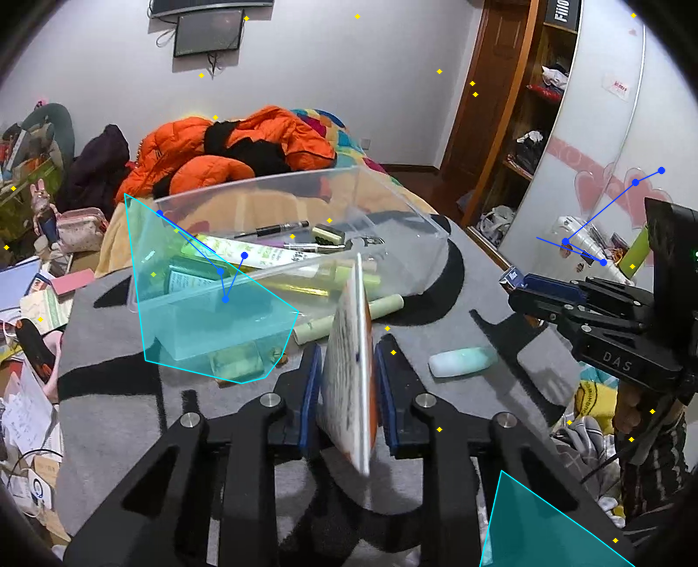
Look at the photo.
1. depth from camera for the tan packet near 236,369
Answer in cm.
Looks like 18.0 cm.
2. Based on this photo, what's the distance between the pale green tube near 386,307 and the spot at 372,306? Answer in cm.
roughly 1.4 cm
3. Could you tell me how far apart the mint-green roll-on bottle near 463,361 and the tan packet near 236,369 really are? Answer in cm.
Straight line: 18.4 cm.
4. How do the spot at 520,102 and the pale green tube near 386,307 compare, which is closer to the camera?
The nearer one is the pale green tube near 386,307.
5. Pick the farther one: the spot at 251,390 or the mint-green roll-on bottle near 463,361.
The mint-green roll-on bottle near 463,361, I'd say.
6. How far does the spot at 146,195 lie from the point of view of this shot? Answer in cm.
55.9 cm, roughly.
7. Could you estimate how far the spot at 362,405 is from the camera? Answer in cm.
It's about 7.7 cm away.
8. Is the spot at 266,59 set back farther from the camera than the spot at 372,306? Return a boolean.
true
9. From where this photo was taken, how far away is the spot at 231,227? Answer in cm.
It's about 28.5 cm away.
